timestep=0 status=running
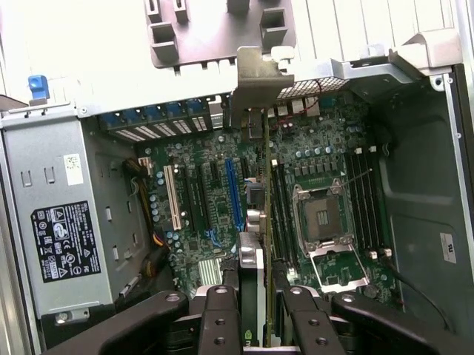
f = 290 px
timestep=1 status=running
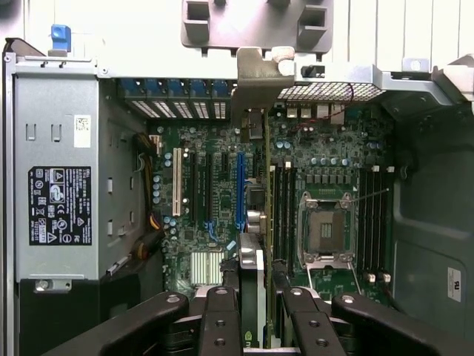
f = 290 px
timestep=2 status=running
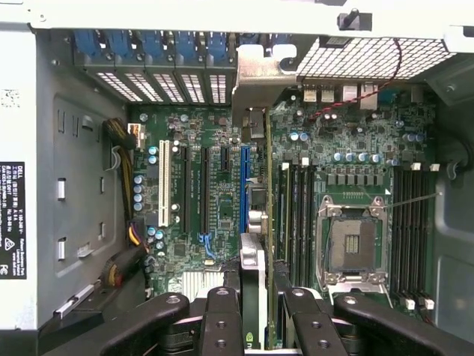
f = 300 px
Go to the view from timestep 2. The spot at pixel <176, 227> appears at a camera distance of 12.0 inches.
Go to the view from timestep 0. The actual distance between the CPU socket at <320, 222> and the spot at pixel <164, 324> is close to 13.2 inches.
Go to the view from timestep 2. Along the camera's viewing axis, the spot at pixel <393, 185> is 12.3 inches out.
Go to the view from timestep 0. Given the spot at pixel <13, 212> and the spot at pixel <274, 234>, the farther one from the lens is the spot at pixel <274, 234>.
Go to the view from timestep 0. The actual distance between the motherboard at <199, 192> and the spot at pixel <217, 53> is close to 7.9 inches.
